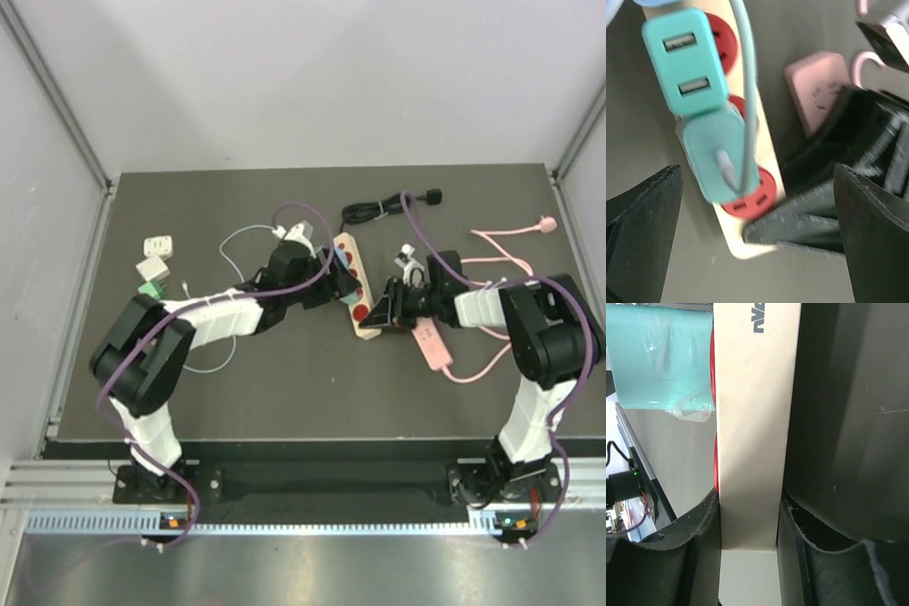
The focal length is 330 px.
Check whether the strip at column 749, row 244 sits less than 5.9 centimeters away from the jaw tips. (Y/N)
N.

The gripper needs to line up with the teal USB adapter at column 686, row 66; what side-to-side move does that take?
About 2.8 centimeters left.

Is the teal plug at column 715, row 153 on the gripper's right or left side?
I'm going with left.

Still short of the teal USB adapter at column 686, row 66 after the jaws advance 1 centimeter straight ahead? (Y/N)
Y.

By how much should the gripper move forward to bring its tips level with the teal plug at column 715, row 153?
Approximately 0.7 centimeters.

